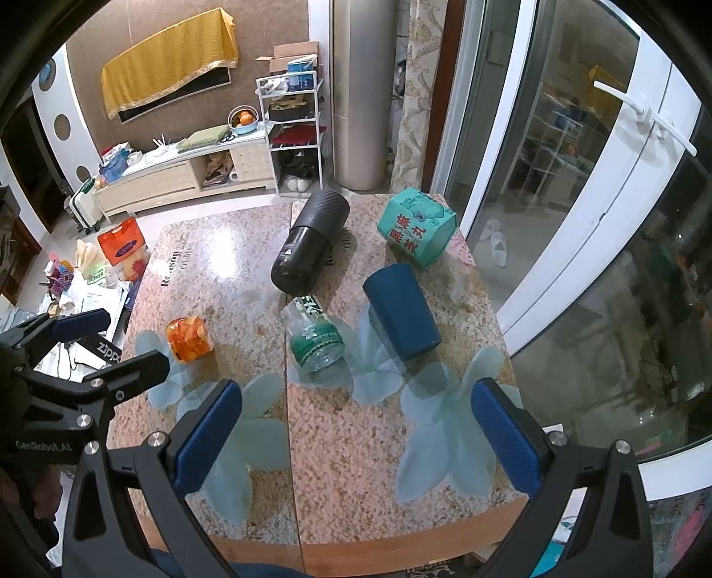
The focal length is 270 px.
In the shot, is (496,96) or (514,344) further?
(496,96)

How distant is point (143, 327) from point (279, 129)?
167.5 centimetres

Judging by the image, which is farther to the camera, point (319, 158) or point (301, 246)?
point (319, 158)

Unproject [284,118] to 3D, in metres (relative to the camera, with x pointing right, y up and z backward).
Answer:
(-0.414, 1.026, -1.236)

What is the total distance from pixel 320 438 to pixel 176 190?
2.11 metres

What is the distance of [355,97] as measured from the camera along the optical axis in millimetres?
1159

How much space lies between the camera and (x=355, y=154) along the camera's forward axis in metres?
1.48

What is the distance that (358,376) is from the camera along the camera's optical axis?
353mm

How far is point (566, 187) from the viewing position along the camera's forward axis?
1604mm

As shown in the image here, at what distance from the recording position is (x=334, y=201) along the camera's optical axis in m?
0.43

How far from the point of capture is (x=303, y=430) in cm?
31.3

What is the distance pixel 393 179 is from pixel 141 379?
5.555 ft

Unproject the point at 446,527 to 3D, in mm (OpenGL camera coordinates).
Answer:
(111, -285, -243)

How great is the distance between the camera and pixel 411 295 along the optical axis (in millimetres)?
343

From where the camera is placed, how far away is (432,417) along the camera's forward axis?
0.32m

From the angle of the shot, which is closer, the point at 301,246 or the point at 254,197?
the point at 301,246

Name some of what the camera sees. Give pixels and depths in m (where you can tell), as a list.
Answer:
- clear bottle [316, 338]
- counter [249, 249]: 0.467 m

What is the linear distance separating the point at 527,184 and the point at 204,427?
88.51 inches
